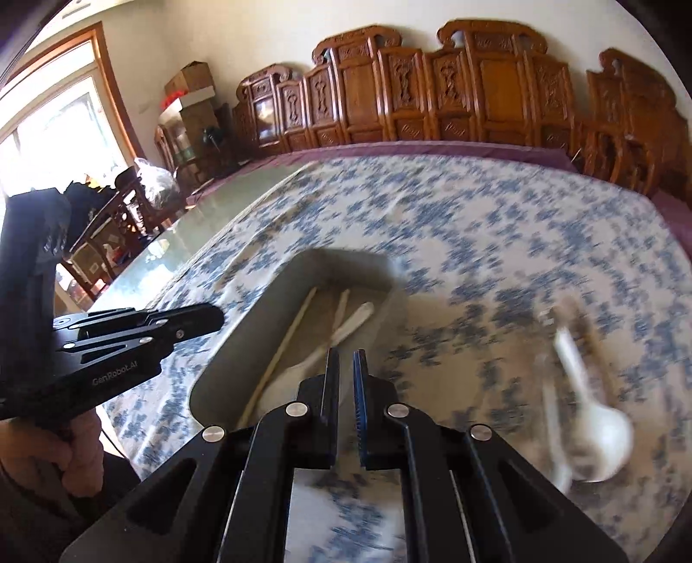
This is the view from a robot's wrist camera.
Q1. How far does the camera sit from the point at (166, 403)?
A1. 24.3 centimeters.

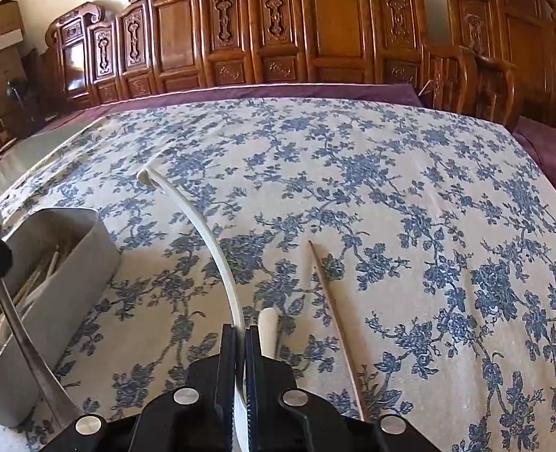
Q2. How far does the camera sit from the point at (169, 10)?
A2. 113.9 centimeters.

